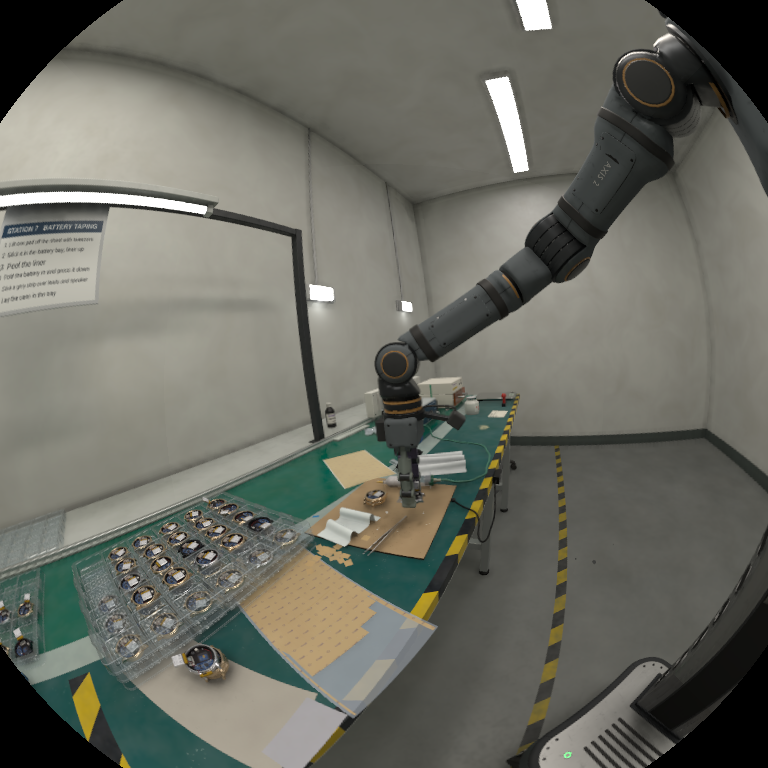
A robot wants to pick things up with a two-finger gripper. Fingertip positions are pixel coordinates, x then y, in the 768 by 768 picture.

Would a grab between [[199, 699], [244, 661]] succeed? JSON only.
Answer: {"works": false, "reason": "slips"}

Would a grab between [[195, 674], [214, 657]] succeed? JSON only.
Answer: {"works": false, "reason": "too_narrow"}

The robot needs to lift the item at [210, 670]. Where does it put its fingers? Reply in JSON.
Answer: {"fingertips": [[186, 686], [230, 651]]}

